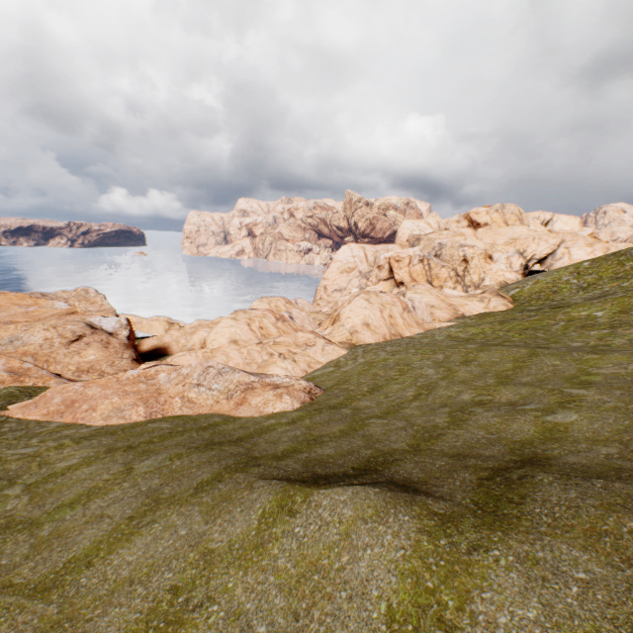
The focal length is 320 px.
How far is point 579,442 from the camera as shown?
9.45 meters

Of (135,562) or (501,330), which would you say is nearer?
(135,562)

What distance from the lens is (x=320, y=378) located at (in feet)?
80.2

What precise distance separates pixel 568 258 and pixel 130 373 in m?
81.7

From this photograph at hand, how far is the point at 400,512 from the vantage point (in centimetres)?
564

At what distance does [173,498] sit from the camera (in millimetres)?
8328

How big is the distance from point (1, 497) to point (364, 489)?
12209 millimetres

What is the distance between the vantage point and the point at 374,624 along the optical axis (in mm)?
4258

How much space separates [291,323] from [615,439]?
3378 centimetres

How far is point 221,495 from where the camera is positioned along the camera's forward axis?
7781mm

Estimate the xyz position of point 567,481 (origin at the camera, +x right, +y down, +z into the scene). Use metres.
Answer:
(5.16, 3.39, 6.51)

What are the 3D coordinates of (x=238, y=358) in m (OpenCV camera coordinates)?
(-6.63, 3.59, 27.02)

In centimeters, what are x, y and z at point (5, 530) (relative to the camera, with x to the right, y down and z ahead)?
(-842, 580, 857)

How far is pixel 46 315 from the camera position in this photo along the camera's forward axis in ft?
131

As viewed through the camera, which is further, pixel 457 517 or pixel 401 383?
pixel 401 383

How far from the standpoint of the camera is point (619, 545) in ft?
15.0

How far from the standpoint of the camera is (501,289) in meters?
64.1

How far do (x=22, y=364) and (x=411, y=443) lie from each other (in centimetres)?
3274

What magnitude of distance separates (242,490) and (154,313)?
82.0 m

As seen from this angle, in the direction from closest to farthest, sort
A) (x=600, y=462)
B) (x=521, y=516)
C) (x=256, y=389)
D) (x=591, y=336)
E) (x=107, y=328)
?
1. (x=521, y=516)
2. (x=600, y=462)
3. (x=256, y=389)
4. (x=591, y=336)
5. (x=107, y=328)

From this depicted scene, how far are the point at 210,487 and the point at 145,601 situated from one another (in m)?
2.87

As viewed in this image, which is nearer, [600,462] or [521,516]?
[521,516]

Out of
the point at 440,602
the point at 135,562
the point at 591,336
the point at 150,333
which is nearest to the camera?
the point at 440,602
